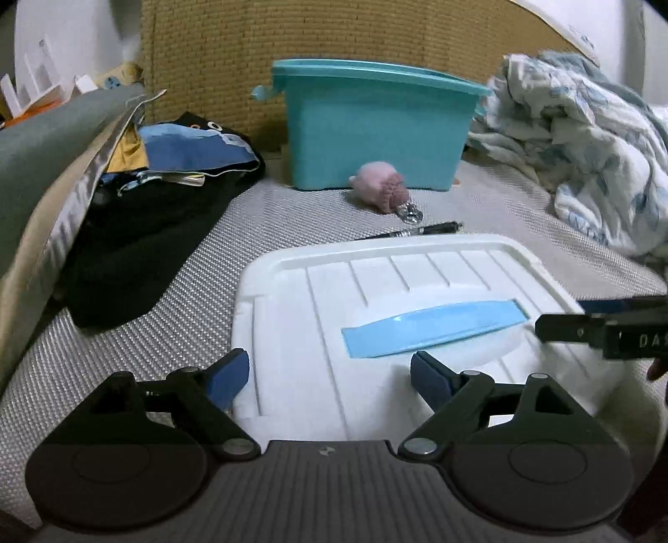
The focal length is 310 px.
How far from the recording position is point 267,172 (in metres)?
0.422

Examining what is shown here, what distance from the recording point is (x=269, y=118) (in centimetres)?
49.5

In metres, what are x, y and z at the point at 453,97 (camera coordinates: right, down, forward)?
(0.140, -0.208, 0.293)

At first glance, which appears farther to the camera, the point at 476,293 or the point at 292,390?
the point at 476,293

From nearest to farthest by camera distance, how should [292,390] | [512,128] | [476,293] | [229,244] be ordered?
[292,390], [476,293], [229,244], [512,128]

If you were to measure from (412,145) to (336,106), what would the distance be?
0.339 ft

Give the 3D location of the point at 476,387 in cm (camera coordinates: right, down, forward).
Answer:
(4.6, 3.4, 8.6)

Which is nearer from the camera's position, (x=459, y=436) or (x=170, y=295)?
(x=459, y=436)

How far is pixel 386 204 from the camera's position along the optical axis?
31.4 centimetres

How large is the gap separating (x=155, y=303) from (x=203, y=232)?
93 millimetres

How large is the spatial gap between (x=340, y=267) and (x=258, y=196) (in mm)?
181

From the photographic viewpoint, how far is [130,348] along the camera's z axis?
0.177 m

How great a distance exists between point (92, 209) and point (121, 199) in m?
0.034

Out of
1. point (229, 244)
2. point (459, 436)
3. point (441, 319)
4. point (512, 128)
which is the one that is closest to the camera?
point (459, 436)

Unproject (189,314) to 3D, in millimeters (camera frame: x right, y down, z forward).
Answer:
(-100, 25, 205)

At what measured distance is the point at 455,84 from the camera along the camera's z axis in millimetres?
273

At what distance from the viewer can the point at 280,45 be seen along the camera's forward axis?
42.3cm

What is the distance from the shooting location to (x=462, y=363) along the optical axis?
16.7 centimetres

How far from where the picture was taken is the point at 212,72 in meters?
0.427

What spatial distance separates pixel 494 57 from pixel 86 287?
778 millimetres

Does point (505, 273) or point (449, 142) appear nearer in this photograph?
point (505, 273)

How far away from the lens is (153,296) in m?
0.209

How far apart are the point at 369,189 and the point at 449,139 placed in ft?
0.439
